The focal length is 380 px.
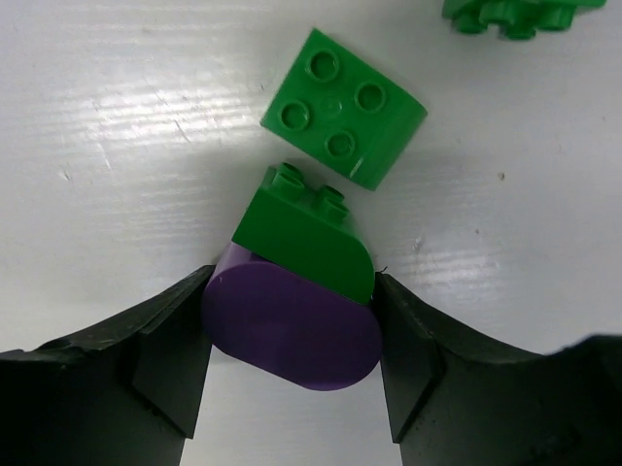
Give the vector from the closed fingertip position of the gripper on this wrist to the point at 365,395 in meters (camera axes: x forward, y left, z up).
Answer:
(0.026, -0.031, -0.057)

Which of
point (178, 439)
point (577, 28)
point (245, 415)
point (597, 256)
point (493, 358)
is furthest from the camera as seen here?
point (245, 415)

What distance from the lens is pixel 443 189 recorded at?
143 mm

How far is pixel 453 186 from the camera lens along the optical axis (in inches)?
5.63

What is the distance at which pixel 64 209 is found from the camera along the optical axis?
0.461 feet

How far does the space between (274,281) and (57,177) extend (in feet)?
0.295

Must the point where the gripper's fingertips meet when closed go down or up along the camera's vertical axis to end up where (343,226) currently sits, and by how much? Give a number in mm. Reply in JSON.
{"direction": "up", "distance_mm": 20}

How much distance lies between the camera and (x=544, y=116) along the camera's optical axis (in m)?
0.135

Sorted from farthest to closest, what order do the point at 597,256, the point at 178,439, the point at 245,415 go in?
the point at 245,415 → the point at 597,256 → the point at 178,439

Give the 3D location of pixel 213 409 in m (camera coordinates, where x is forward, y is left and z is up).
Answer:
(0.175, 0.045, -0.080)

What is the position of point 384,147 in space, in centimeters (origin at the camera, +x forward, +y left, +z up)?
(12.0, -2.3, 2.8)

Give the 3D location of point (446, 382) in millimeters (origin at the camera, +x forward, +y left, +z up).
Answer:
(67, -24, -26)

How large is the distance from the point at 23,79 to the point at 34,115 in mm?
11

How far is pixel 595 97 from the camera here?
13.4 cm

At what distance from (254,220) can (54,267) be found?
9.1cm

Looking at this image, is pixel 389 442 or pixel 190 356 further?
pixel 389 442

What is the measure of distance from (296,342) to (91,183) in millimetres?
93

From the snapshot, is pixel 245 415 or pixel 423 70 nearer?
pixel 423 70

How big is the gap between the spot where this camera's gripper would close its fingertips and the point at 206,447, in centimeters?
10.2

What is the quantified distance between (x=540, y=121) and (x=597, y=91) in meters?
0.021

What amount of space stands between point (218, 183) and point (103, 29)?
6.0cm

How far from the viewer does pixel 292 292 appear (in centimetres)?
11.8

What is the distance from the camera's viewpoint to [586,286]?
0.160 m

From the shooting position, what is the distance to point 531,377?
0.144 feet

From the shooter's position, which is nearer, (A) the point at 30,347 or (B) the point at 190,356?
(B) the point at 190,356

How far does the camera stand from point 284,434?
182 mm

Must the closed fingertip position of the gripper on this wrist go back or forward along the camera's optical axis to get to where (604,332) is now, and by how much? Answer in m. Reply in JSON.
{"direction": "forward", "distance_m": 0.019}
